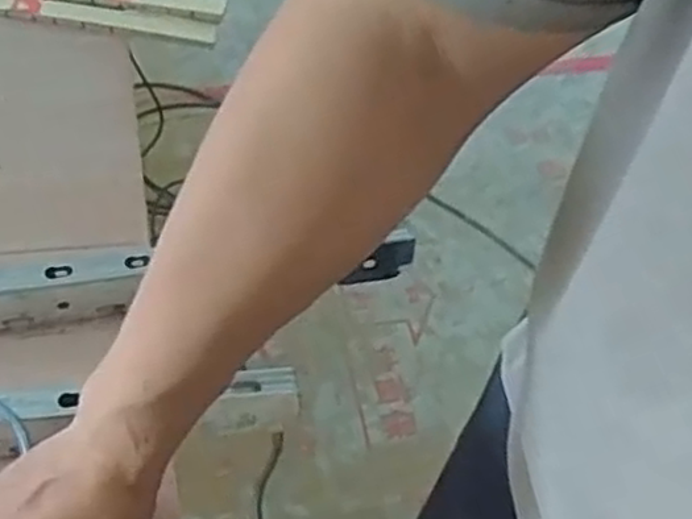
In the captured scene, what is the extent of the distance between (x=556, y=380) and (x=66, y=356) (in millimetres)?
316

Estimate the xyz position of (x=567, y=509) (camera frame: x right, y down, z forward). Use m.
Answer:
(0.088, 0.102, 0.379)

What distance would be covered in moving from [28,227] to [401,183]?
0.335 metres

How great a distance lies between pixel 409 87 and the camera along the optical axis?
31.3 centimetres

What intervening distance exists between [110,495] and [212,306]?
116 millimetres

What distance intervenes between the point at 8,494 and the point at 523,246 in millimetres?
1277

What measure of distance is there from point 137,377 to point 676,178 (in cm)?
22.8

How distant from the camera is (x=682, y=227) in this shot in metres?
0.266

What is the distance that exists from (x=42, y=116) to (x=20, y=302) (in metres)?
0.178

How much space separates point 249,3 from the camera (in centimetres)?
183.1

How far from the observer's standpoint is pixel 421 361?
1463 millimetres

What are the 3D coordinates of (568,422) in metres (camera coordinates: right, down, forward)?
(0.083, 0.062, 0.356)

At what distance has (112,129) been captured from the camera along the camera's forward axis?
64.8 cm

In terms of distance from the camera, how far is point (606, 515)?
0.350 m

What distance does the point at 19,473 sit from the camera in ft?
1.392

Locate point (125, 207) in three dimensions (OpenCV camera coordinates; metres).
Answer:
(-0.154, -0.037, 0.607)

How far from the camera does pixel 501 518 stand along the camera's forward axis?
71.0 centimetres

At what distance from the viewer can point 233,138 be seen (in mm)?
329
